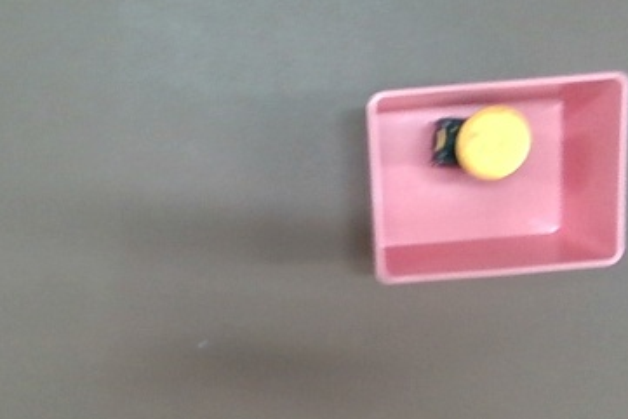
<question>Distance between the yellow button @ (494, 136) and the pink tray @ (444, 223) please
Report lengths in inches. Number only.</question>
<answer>3.9</answer>
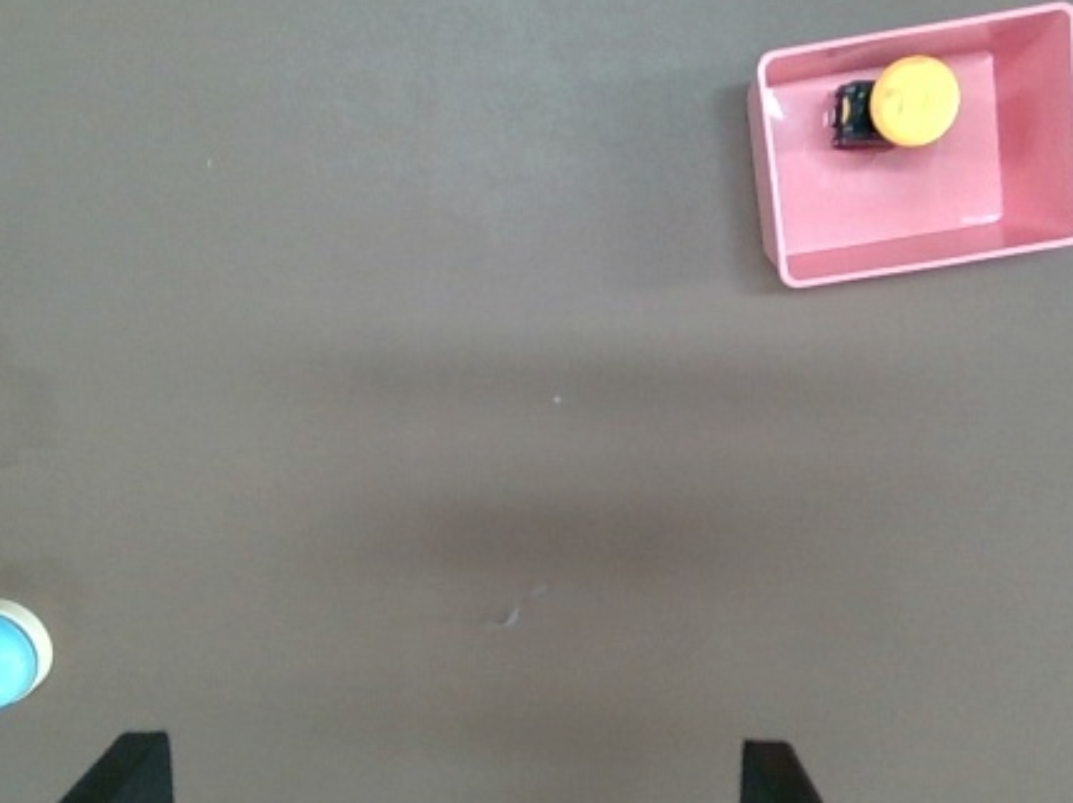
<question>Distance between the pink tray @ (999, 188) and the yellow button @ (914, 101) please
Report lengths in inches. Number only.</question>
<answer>4.5</answer>
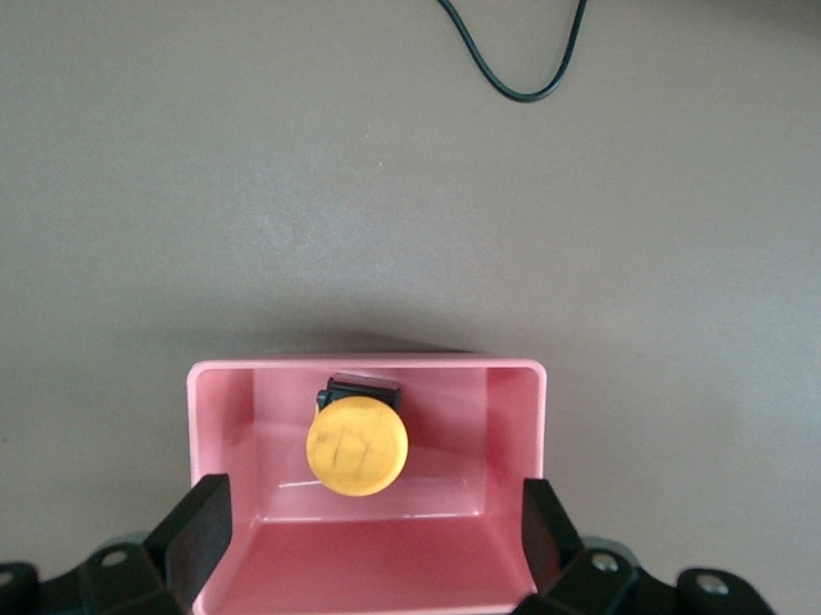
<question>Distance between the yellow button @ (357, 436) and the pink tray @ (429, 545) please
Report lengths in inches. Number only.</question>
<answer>4.0</answer>
